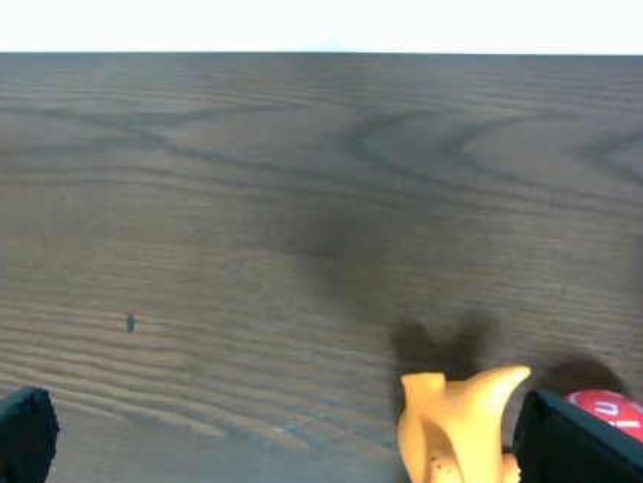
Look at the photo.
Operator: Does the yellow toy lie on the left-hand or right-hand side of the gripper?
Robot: right
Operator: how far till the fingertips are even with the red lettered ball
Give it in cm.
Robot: approximately 13.5 cm
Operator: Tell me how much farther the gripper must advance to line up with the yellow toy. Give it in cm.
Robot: approximately 10.6 cm
